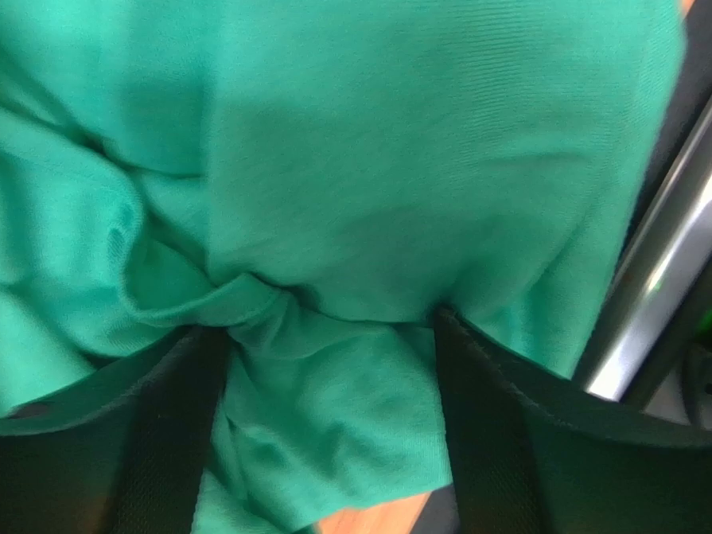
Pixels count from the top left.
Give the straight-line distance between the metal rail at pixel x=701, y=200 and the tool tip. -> Roughly 101 millimeters
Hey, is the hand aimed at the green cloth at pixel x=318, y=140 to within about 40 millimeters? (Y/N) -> N
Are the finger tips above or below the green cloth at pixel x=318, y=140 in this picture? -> Below
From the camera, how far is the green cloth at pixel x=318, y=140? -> Roughly 116 millimeters
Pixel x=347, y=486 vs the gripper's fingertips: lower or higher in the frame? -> Lower
